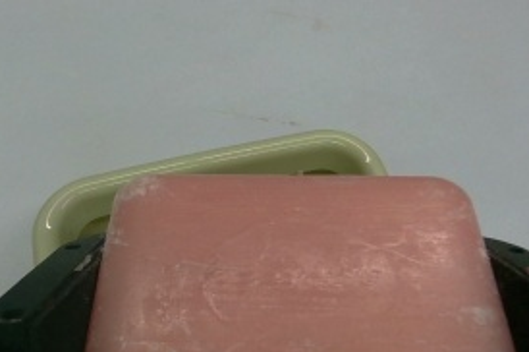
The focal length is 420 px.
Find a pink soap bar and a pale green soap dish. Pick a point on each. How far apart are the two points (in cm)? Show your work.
Pink soap bar: at (298, 327), depth ≈ 7.1 cm
Pale green soap dish: at (321, 151), depth ≈ 15.5 cm
Gap in the image plane ≈ 5.0 cm
Depth gap = 15.5 − 7.1 = 8.4 cm
Total distance = √(gap in the image plane² + depth gap²) = √(5.0² + 8.4²) = 9.8 cm
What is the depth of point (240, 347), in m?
0.07
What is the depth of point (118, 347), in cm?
7.0
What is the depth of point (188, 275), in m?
0.08
